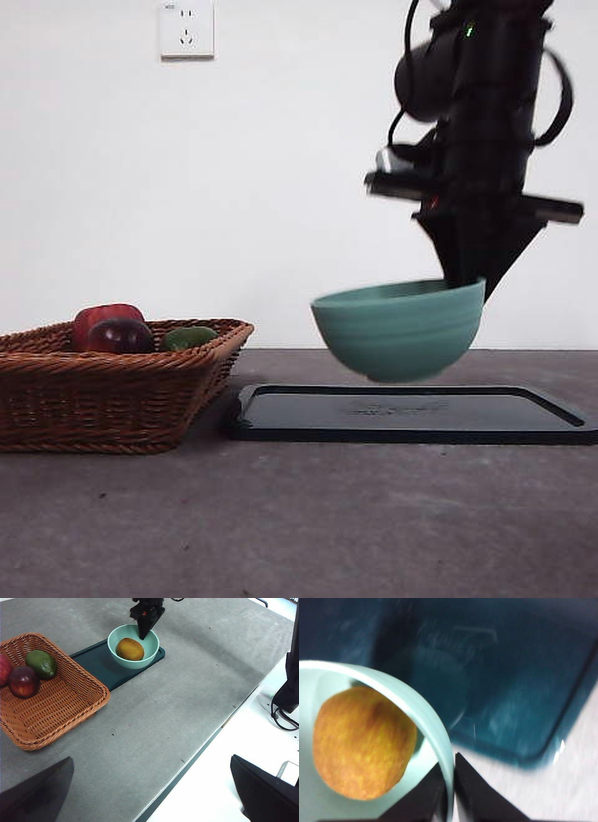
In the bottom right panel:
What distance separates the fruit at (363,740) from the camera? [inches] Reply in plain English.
Depth: 4.4 inches.
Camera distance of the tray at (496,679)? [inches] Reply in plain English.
Looks like 7.3 inches.
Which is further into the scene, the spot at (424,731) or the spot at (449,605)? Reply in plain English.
The farther one is the spot at (449,605).
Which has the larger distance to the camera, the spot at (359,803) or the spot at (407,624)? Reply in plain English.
Farther: the spot at (407,624)
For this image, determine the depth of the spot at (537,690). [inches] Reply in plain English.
Roughly 7.2 inches.
